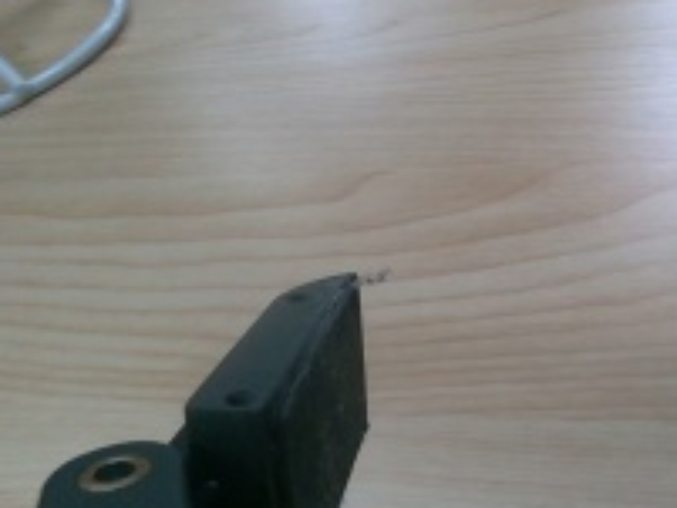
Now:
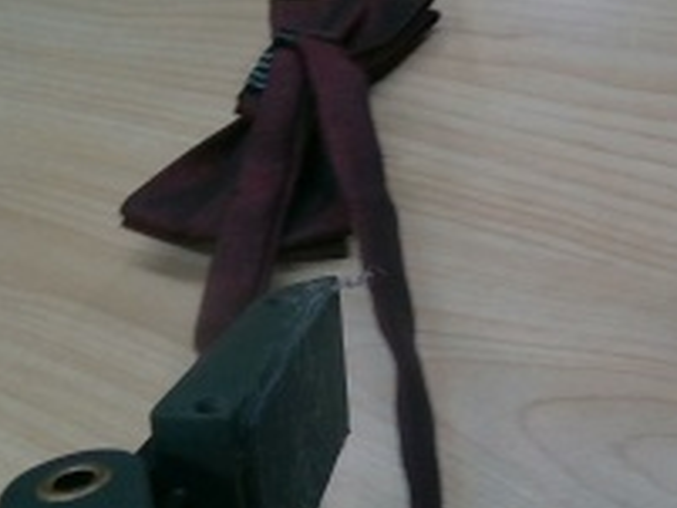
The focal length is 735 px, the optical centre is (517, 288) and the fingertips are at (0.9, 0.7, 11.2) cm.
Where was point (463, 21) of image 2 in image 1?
out of view
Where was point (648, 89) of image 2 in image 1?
[100, 215]
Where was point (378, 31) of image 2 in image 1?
out of view
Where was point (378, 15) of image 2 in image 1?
out of view
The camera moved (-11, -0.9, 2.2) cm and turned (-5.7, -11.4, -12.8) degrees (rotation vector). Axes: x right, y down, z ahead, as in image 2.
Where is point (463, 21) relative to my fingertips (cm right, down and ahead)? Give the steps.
Same point in image 1: out of view, so can't triangulate
Depth ≈ 25.3 cm
Right of the camera = (x − centre x) × depth / focal length = (463 − 517) × 25.3 / 735 = -1.9 cm
Down from the camera = (y − centre y) × depth / focal length = (21 − 288) × 25.3 / 735 = -9.2 cm
From the fingertips = (right, down, depth) − fingertips = (-1.9, -9.2, 25.3) − (0.9, 0.7, 11.2) = (-2.8, -9.9, 14.1) cm
Between the fingers? no
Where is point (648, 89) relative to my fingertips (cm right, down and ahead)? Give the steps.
Same point in image 1: (100, 215)
Lens distortion: small
With the camera's turn undone = (100, 215) rotated by (5.7, 11.4, 12.8) degrees = (301, 80)
Shift in x = 301 − 648 = -347 px
Pixels from centre = 301 − 517 = -216 px
Depth = (focal length × move right − pixels from centre × move ahead) / shift = (735 × (-11) − (-216) × 2.2) / (-347) = (-8085 − (-475.2)) / (-347) = -7609.8 / (-347) = 21.9 cm
Right of the camera = (x − centre x) × depth / focal length = (648 − 517) × 21.9 / 735 = 3.9 cm
Down from the camera = (y − centre y) × depth / focal length = (89 − 288) × 21.9 / 735 = -5.9 cm
From the fingertips = (right, down, depth) − fingertips = (3.9, -5.9, 21.9) − (0.9, 0.7, 11.2) = (3.0, -6.6, 10.7) cm
Between the fingers? no
